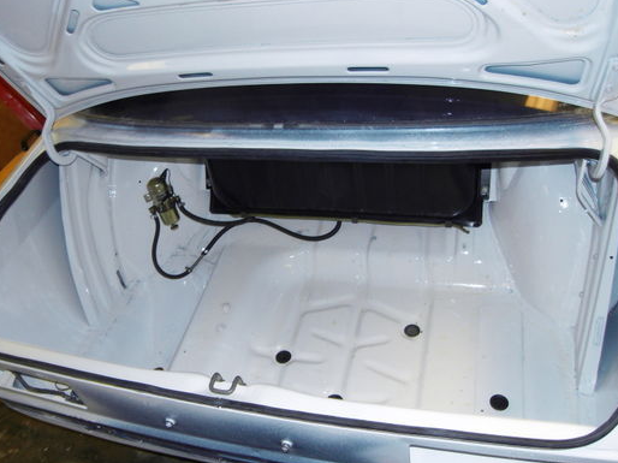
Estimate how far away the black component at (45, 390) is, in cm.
107.8
